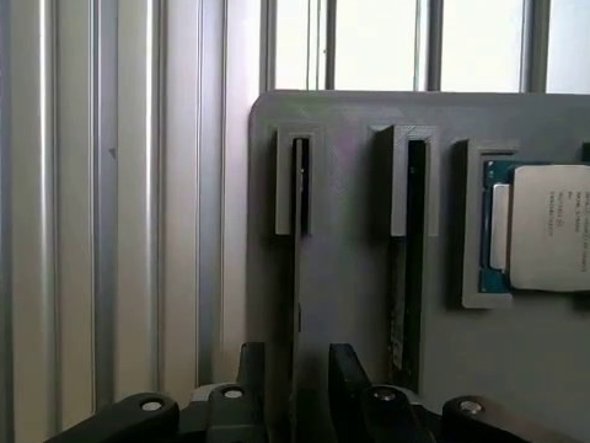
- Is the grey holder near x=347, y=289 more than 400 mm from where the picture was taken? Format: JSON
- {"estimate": false}
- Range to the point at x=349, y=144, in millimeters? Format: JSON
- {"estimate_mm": 175}
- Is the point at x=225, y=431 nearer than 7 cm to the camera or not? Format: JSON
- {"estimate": false}
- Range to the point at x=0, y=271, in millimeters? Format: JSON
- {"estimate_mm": 179}
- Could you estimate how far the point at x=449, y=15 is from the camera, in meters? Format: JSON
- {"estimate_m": 0.183}
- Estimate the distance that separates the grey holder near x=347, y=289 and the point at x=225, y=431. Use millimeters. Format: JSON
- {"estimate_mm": 94}
